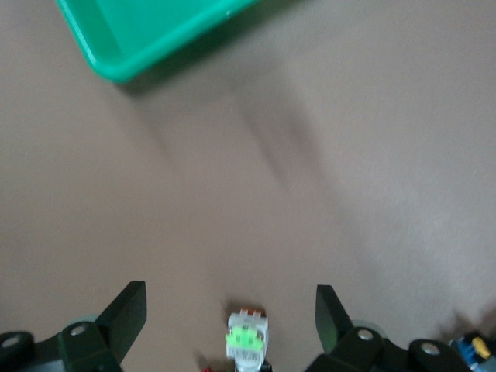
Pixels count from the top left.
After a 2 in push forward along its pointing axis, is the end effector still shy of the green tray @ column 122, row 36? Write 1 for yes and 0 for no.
1
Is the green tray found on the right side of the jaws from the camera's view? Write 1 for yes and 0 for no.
0
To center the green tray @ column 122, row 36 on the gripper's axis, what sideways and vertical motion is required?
left: 3.9 in and up: 7.3 in
